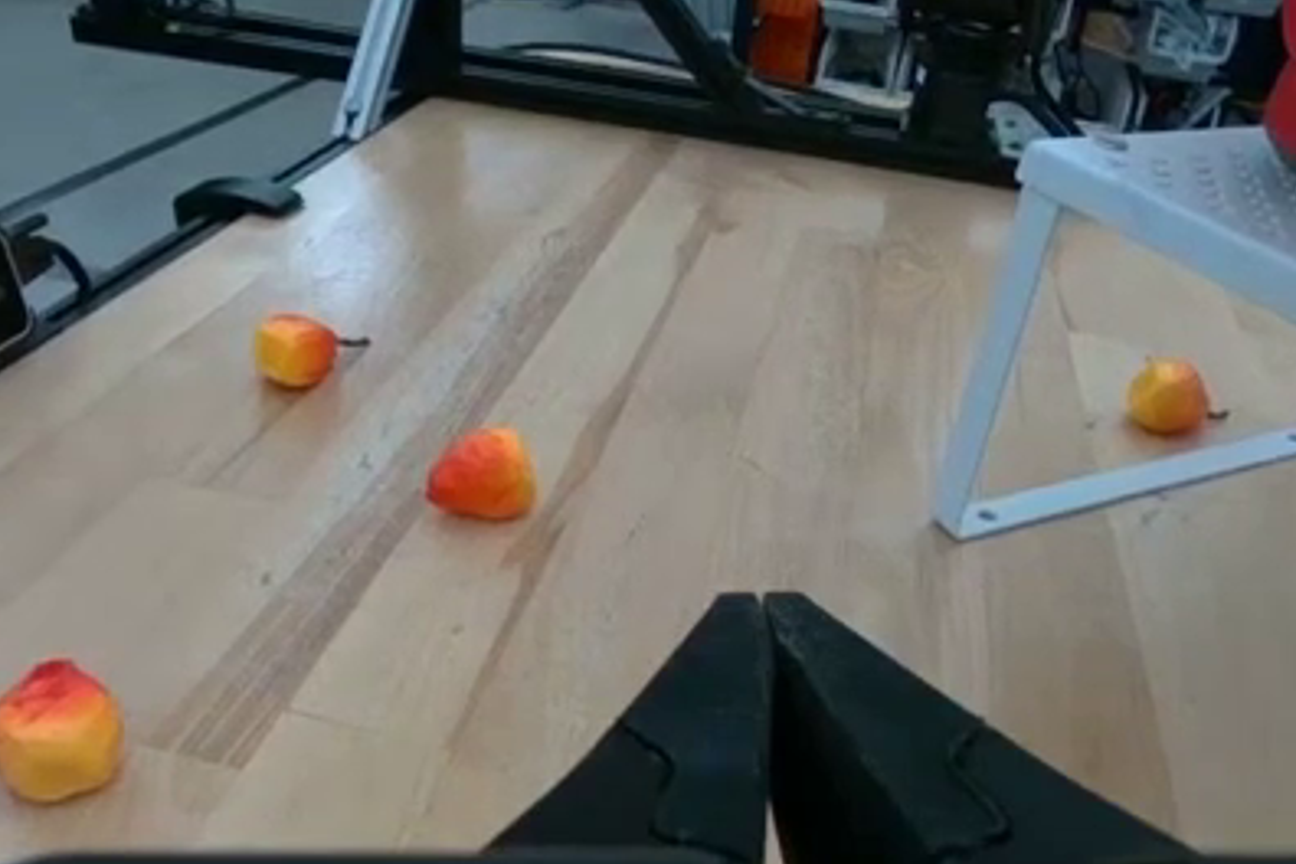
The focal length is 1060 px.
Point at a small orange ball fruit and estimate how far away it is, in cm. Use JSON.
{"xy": [486, 486], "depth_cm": 34.6}
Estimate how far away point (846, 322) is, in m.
0.508
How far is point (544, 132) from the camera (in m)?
0.708
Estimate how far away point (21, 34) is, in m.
3.612
